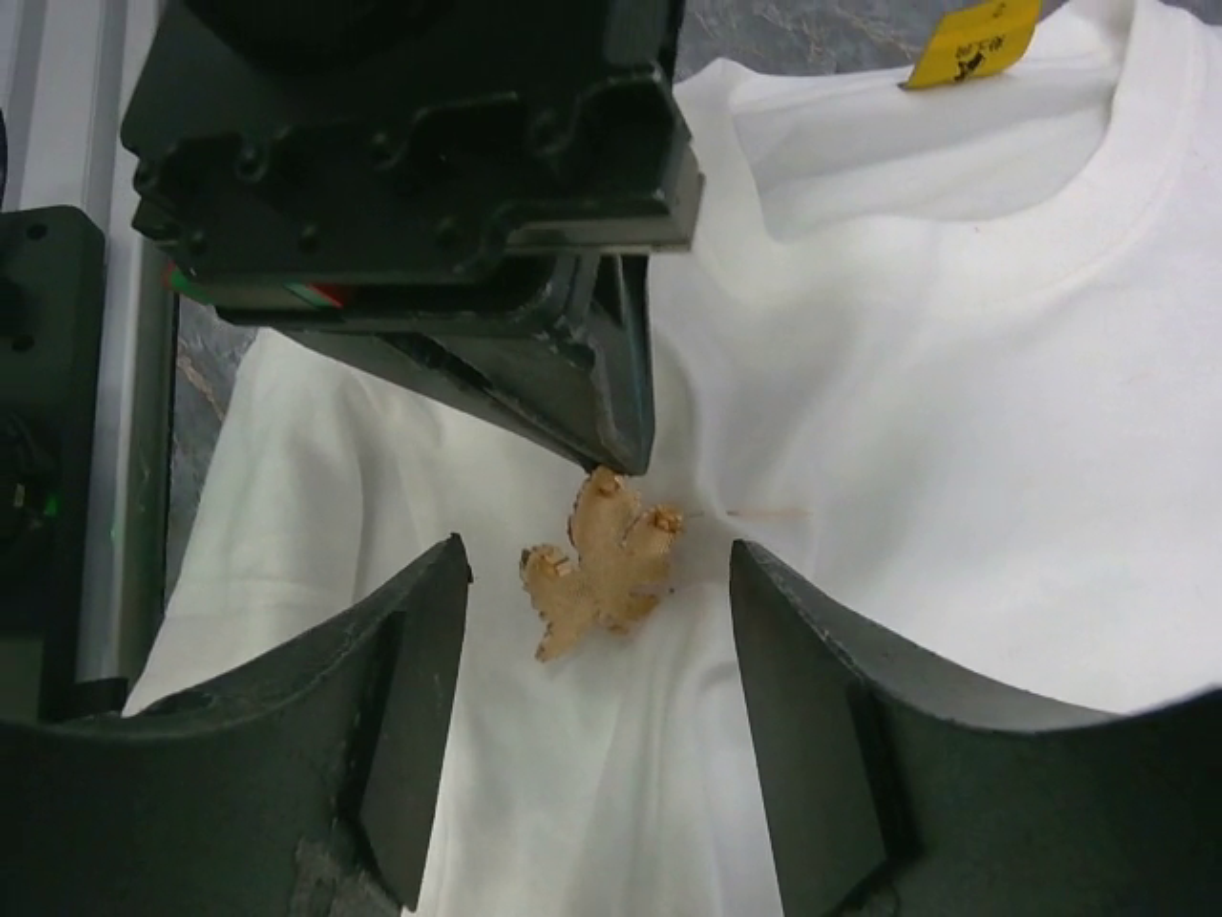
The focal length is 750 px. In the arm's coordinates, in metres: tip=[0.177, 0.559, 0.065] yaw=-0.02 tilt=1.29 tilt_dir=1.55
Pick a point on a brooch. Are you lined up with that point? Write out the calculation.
Brooch: pixel (608, 564)
Spot straight below the gripper: (596, 591)
Gap right in the picture ≈ 0.003 m
Gap up in the picture ≈ 0.006 m
Picture right, in the arm's axes = (cos(yaw), sin(yaw)) = (cos(-0.02), sin(-0.02)) = (1.000, -0.020)
Picture up, in the arm's axes = (-sin(yaw), cos(yaw)) = (0.020, 1.000)
Move = gap right * picture right + gap up * picture up = 0.003 * (1.000, -0.020) + 0.006 * (0.020, 1.000) = (0.003, 0.006) m
Goal = tip + move = (0.177, 0.559) + (0.003, 0.006) = (0.180, 0.565) m
Length of the move = sqrt(0.003^2 + 0.006^2) = 0.007 m
Lined up (within 0.02 m)? 0.007 < 0.02, so yes
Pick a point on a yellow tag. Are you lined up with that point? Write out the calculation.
Yellow tag: pixel (970, 39)
Spot straight below the gripper: (596, 591)
Gap right in the picture ≈ 0.110 m
Gap up in the picture ≈ 0.160 m
Picture right, in the arm's axes = (cos(yaw), sin(yaw)) = (cos(-0.02), sin(-0.02)) = (1.000, -0.020)
Picture up, in the arm's axes = (-sin(yaw), cos(yaw)) = (0.020, 1.000)
Move = gap right * picture right + gap up * picture up = 0.110 * (1.000, -0.020) + 0.160 * (0.020, 1.000) = (0.113, 0.158) m
Goal = tip + move = (0.177, 0.559) + (0.113, 0.158) = (0.290, 0.717) m
Length of the move = sqrt(0.113^2 + 0.158^2) = 0.194 m
Lined up (within 0.02 m)? 0.194 >= 0.02, so no
